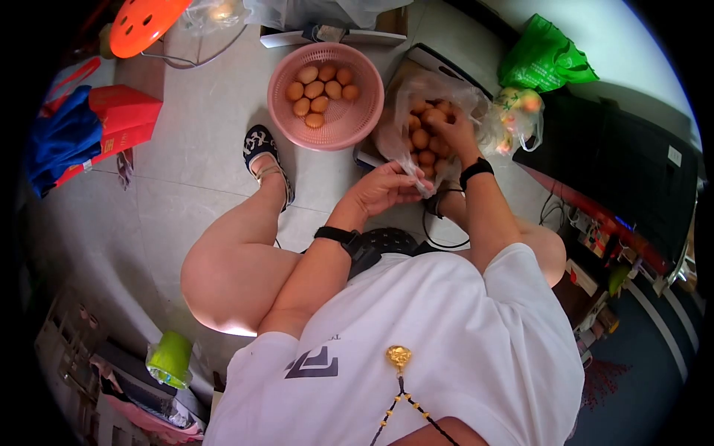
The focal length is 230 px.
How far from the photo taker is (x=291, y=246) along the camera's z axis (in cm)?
67.5

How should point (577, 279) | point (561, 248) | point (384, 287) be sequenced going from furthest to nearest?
point (577, 279) > point (561, 248) > point (384, 287)

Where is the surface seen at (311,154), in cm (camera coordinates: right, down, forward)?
(-14.6, -23.7, 59.5)

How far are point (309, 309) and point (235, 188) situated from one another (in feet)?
1.673

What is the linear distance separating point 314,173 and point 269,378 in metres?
0.555

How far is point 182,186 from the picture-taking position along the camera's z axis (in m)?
0.528

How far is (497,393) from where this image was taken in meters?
0.118

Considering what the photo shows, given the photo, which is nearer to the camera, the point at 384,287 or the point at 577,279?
the point at 384,287

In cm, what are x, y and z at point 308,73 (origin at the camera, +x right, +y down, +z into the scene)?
(-13.5, -40.0, 43.4)

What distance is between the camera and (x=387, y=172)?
38.9 centimetres

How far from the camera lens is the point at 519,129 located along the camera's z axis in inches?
20.48

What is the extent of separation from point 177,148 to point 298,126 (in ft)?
1.265

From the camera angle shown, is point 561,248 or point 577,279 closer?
point 561,248

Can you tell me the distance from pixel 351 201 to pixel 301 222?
336mm

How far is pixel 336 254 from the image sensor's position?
1.114 feet

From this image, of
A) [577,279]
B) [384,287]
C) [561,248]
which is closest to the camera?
[384,287]

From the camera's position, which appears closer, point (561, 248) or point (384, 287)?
point (384, 287)

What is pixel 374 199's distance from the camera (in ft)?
1.247

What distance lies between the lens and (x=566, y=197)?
31.08 inches

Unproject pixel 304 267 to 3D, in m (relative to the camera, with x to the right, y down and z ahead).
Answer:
(-0.085, 0.040, 0.317)

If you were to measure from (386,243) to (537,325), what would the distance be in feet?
1.761

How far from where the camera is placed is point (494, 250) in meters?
0.324

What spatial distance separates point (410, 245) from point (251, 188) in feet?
1.680
